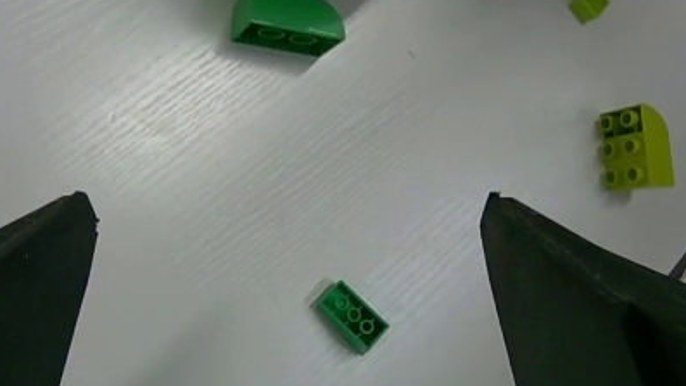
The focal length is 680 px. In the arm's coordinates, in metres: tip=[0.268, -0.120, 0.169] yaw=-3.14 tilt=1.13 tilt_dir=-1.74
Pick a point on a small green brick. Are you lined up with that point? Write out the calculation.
Small green brick: at (346, 310)
Where the gripper would land if lowered vertically: (176, 251)
Offset right in the image ≈ 0.080 m
Offset up in the image ≈ -0.027 m
Image right, in the arm's axes = (cos(yaw), sin(yaw)) = (cos(-3.14), sin(-3.14)) = (-1.000, -0.002)
Image up, in the arm's axes = (-sin(yaw), cos(yaw)) = (0.002, -1.000)
Move = offset right × image right + offset up × image up = 0.080 × (-1.000, -0.002) + (-0.027) × (0.002, -1.000) = (-0.080, 0.027) m
New position = tip + move = (0.268, -0.120) + (-0.080, 0.027) = (0.188, -0.093) m
Length of the move = √((-0.080)² + 0.027²) = 0.084 m
Lined up (within 0.02 m)? 0.084 ≥ 0.02, so no
